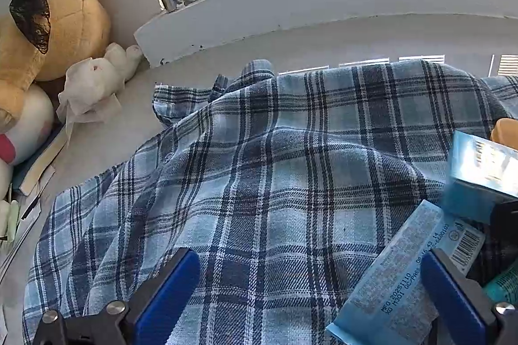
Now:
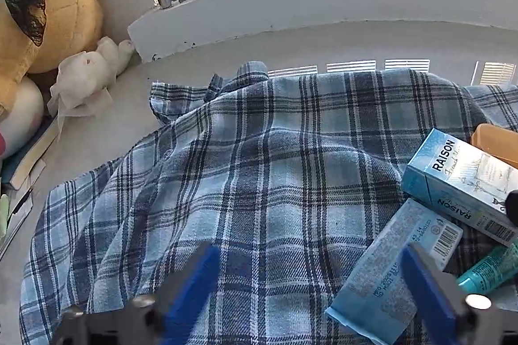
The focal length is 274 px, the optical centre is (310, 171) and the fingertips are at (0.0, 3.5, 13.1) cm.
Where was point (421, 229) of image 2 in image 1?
[438, 235]
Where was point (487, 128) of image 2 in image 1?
[508, 122]
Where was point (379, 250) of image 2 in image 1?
[389, 259]
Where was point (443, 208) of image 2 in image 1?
[464, 210]
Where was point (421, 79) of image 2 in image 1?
[435, 70]
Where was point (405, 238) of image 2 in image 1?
[419, 245]
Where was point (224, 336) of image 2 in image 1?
out of view
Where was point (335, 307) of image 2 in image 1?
[338, 323]
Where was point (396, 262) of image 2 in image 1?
[409, 273]
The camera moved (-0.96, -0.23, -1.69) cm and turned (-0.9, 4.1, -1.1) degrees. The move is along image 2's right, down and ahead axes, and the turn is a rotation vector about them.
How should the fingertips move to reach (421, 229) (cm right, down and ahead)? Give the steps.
In image 1: (438, 235)
Lens distortion: too large to triangulate
Depth by eye ~ 14.3 cm
Right of the camera ~ 6.3 cm
Down from the camera ~ 3.2 cm
Offset = (right, down, depth) - fingertips = (6.3, 3.2, 14.3) - (0.0, 3.5, 13.1) = (6.3, -0.3, 1.2) cm
Would closing now pinch that exact spot? no
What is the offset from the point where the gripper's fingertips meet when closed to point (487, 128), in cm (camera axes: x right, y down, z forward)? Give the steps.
In image 1: (508, 122)
Lens distortion: too large to triangulate
Depth by eye ~ 18.6 cm
Right of the camera ~ 14.4 cm
Down from the camera ~ -3.5 cm
Offset = (right, down, depth) - fingertips = (14.4, -3.5, 18.6) - (0.0, 3.5, 13.1) = (14.4, -7.0, 5.5) cm
Would closing now pinch that exact spot? no
